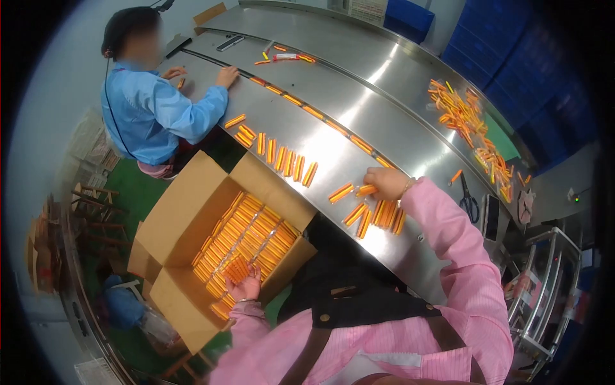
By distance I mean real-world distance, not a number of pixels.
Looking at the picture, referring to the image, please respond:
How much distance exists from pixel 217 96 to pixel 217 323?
31.19 inches

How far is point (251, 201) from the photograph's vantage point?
0.762 metres

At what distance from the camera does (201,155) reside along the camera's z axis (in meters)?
0.604

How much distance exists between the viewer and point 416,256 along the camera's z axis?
499mm

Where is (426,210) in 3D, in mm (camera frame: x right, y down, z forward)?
(251, 14, 357)

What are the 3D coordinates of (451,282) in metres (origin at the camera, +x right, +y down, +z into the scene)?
(0.281, 0.152, 0.281)

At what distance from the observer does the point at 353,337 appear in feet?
0.776

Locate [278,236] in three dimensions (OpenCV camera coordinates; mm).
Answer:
(-101, 120, 712)

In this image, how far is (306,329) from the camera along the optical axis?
0.835 feet

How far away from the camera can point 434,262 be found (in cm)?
48.4

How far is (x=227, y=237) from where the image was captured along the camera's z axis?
2.414ft

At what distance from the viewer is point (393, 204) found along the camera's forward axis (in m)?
0.507

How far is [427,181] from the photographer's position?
1.197ft
